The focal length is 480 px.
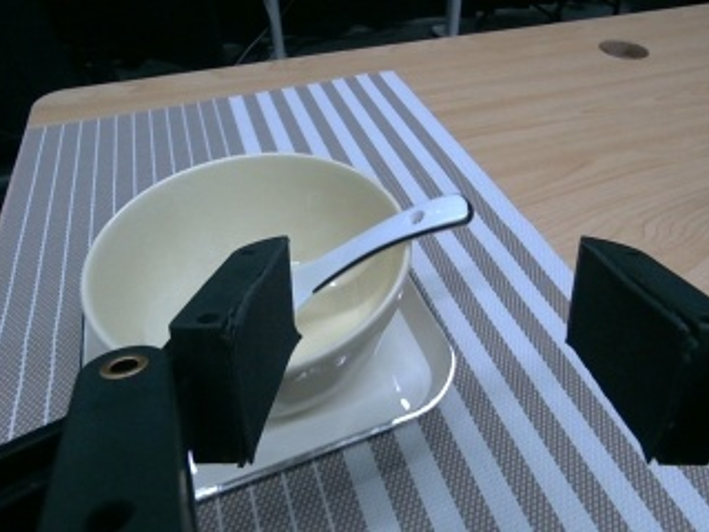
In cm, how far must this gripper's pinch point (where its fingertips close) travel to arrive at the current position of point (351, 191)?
11.6

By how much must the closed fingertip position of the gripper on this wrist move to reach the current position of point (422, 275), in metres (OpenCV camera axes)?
(0.018, 0.003, 0.153)

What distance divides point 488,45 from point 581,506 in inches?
17.57

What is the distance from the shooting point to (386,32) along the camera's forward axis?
2.211 meters

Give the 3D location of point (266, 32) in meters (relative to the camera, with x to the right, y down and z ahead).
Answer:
(-0.362, -0.979, 2.044)

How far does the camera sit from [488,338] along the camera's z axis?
0.762 ft

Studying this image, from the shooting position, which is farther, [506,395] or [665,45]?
[665,45]

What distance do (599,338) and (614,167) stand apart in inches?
11.39

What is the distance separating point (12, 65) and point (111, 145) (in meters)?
1.247

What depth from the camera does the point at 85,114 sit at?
407 mm

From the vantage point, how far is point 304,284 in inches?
7.99

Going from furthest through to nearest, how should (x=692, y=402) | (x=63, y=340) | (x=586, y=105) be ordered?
(x=586, y=105), (x=63, y=340), (x=692, y=402)

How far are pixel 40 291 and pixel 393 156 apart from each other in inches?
9.06

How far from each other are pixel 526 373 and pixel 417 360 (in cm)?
5.1

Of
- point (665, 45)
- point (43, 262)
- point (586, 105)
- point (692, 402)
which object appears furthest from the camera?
point (665, 45)

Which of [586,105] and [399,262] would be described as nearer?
[399,262]

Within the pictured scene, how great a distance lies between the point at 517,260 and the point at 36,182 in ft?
1.051

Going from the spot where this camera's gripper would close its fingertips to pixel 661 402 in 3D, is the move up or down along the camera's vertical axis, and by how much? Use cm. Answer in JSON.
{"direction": "down", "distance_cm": 1.9}

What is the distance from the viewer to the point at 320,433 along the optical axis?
0.201 meters

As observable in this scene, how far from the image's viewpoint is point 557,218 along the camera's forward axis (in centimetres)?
29.2

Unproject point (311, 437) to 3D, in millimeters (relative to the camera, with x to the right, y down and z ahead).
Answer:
(-17, 71, 200)

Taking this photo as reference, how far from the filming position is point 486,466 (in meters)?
0.189

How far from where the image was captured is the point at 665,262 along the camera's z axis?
26.2 cm

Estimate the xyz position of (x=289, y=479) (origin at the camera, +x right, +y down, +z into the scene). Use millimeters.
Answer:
(-25, 84, 191)

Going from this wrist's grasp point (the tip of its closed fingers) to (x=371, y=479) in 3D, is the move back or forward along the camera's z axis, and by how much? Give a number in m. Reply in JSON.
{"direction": "forward", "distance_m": 0.079}

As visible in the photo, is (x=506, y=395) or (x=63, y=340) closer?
(x=506, y=395)

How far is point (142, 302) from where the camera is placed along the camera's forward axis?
0.206 metres
